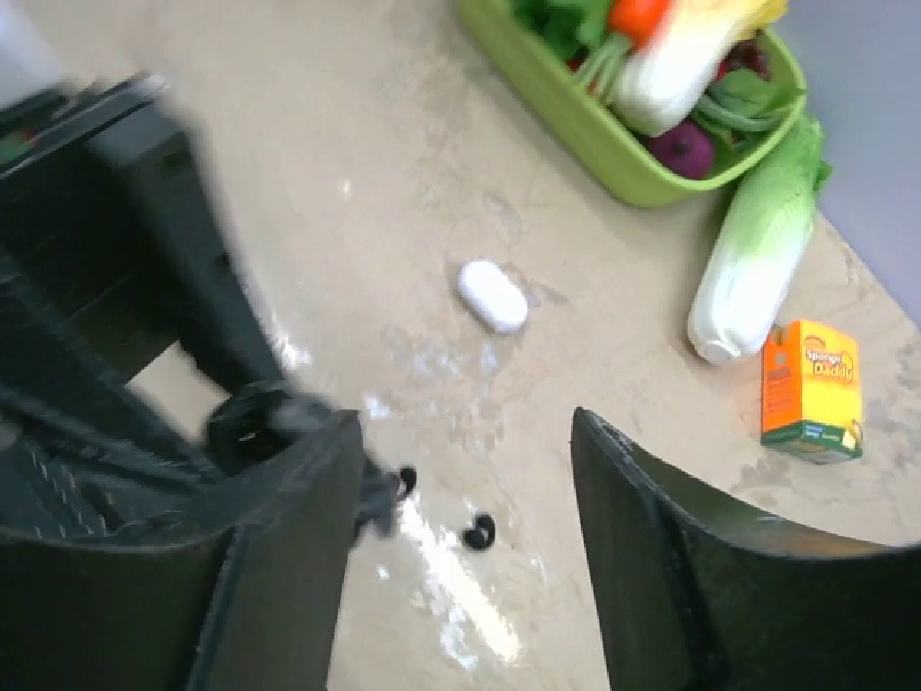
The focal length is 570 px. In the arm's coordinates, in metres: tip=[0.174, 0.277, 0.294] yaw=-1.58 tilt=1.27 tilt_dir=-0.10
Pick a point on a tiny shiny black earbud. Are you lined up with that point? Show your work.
Tiny shiny black earbud: at (481, 536)
Going straight down, the gripper lands at: (354, 520)
Gap right in the picture ≈ 0.091 m
Gap up in the picture ≈ -0.009 m
Picture right, in the arm's axes = (cos(yaw), sin(yaw)) = (cos(-1.58), sin(-1.58)) = (-0.009, -1.000)
Picture up, in the arm's axes = (-sin(yaw), cos(yaw)) = (1.000, -0.009)
Move = gap right · picture right + gap up · picture up = 0.091 · (-0.009, -1.000) + (-0.009) · (1.000, -0.009) = (-0.010, -0.091) m
Goal = tip + move = (0.174, 0.277) + (-0.010, -0.091) = (0.164, 0.186) m
Distance to move = √((-0.010)² + (-0.091)²) = 0.092 m
Lined up (within 0.02 m)? 0.092 ≥ 0.02, so no
